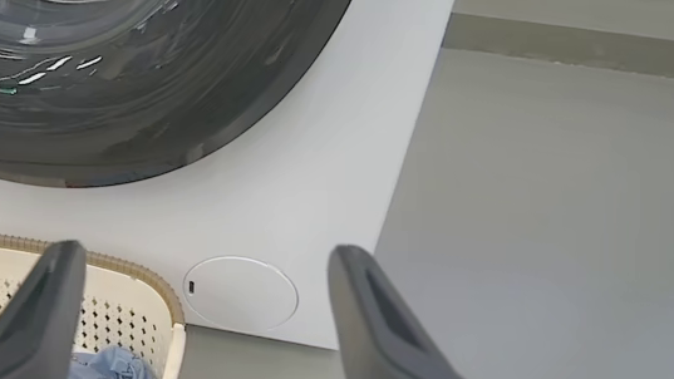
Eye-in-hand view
- Quick one: depth of the surface at <172, 49>? Use a full sentence.
- By my estimate, the surface at <172, 49> is 37.0 centimeters from the camera.
- Quick one: depth of the surface at <146, 80>? Use a full sentence.
- By my estimate, the surface at <146, 80> is 37.8 centimeters from the camera.
- Quick one: depth of the surface at <645, 341>? Use a full sentence.
- By my estimate, the surface at <645, 341> is 72.4 centimeters from the camera.
